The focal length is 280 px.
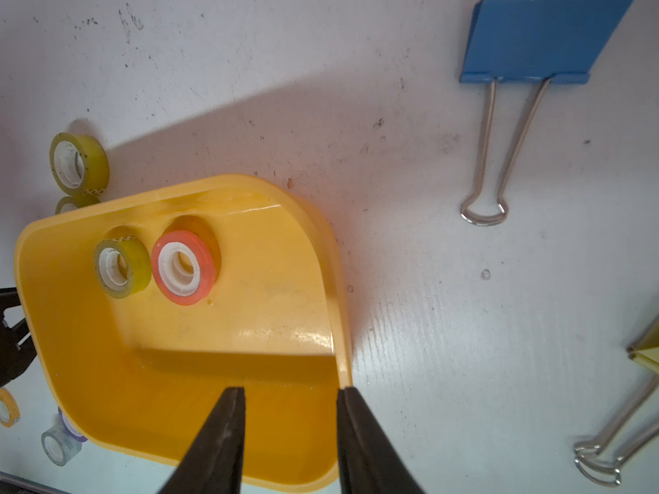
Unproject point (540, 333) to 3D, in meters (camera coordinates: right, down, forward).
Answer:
(0.118, 0.046, 0.171)

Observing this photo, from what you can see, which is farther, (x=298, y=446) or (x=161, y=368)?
(x=161, y=368)

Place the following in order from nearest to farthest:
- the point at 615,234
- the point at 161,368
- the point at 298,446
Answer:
the point at 615,234 < the point at 298,446 < the point at 161,368

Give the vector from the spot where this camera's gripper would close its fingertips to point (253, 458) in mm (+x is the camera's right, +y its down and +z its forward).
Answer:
(-38, 75, 77)

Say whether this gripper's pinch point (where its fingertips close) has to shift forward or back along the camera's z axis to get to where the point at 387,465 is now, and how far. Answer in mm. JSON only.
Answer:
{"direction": "back", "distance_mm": 30}

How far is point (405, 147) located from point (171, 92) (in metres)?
0.172

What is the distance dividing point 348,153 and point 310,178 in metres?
0.028

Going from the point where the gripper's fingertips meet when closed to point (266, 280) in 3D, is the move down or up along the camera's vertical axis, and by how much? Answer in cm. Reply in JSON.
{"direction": "up", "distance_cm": 2.7}

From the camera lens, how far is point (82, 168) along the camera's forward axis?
8.59 inches

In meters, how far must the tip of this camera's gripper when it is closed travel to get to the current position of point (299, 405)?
0.123

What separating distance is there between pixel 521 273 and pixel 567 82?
88mm

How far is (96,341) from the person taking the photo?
0.230m

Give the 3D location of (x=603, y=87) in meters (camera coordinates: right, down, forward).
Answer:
(0.125, -0.069, 0.143)

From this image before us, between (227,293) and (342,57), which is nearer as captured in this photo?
(342,57)

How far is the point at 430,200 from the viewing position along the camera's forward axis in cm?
16.9

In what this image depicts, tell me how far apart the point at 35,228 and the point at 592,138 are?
12.99 inches

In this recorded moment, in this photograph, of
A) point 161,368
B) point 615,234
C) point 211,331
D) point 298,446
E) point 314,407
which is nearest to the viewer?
point 615,234

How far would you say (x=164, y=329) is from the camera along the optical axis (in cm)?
23.9

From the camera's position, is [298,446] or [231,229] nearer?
[298,446]

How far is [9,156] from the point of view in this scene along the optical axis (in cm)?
24.8

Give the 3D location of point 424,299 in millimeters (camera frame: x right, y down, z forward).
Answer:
(58, 30, 182)

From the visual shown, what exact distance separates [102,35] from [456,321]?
0.323 m

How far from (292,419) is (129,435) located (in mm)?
129

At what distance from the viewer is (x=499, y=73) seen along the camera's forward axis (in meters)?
0.145

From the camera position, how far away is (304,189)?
185 millimetres

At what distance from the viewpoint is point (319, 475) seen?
0.500ft

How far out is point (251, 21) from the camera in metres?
0.171
